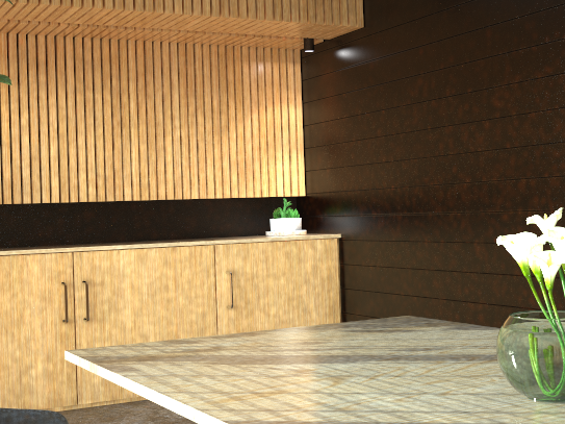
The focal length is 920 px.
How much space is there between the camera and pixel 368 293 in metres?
8.04

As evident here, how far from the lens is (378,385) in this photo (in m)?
2.95

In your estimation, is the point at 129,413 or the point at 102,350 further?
the point at 129,413

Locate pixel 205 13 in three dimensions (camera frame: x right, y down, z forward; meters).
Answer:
(-0.61, -1.57, 7.26)

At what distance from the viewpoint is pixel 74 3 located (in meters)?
6.76

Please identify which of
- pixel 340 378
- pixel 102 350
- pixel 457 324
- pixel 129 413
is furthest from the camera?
pixel 129 413

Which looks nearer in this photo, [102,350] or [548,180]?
[102,350]

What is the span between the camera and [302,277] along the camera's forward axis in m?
8.24

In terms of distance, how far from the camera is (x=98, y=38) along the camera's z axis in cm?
798

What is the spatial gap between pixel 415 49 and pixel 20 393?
4074mm

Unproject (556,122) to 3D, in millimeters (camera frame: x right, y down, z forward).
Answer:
(1780, -583, 6012)

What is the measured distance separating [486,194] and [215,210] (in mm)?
2959

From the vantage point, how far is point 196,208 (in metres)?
8.63

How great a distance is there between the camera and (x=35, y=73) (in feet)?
25.4

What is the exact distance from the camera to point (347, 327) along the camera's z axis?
4432 mm

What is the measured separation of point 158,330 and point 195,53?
258cm

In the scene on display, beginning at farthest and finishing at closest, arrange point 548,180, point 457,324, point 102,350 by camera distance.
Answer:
point 548,180
point 457,324
point 102,350

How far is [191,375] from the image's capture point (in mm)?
3258

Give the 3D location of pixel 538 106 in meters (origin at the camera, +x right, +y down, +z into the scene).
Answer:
(1.70, -0.70, 6.15)

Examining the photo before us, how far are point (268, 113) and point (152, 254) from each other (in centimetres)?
200

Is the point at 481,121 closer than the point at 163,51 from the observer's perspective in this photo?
Yes

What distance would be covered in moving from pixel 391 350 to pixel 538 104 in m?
3.05

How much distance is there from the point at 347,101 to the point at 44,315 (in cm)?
320
